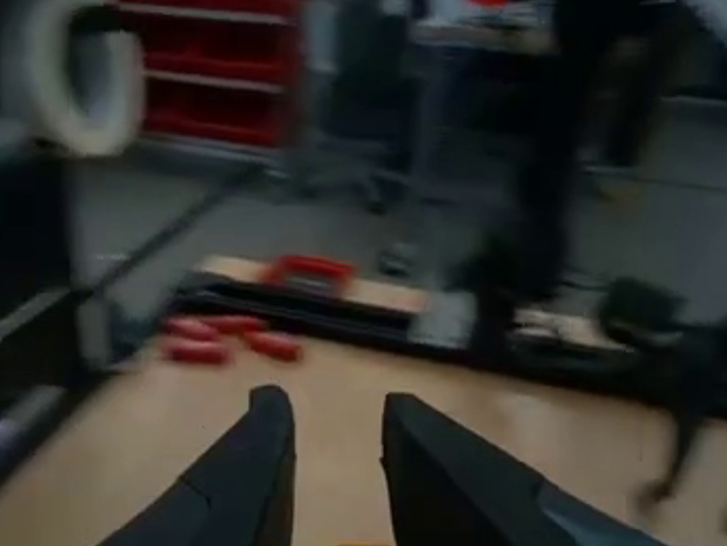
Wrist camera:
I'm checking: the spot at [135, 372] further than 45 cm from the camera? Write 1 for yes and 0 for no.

1

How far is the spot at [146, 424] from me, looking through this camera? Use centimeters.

~60.2 cm.

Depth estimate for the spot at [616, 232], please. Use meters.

~3.676 m.

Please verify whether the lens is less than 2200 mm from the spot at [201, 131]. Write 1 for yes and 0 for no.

0

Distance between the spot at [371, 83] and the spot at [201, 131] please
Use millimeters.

~985 mm.

